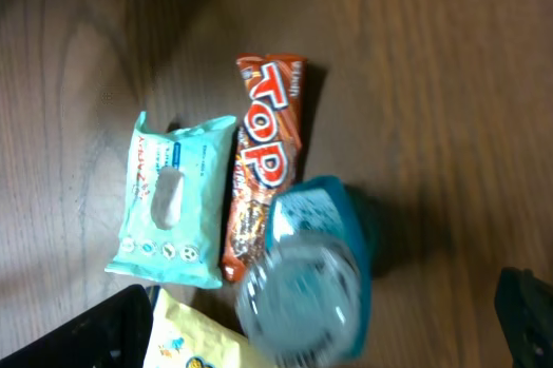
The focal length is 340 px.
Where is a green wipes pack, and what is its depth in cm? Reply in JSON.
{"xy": [178, 160], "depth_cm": 23.4}
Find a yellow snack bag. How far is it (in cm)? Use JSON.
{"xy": [194, 347], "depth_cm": 22.2}
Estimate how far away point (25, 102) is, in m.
0.291
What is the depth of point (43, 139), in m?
0.287
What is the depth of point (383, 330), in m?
0.248
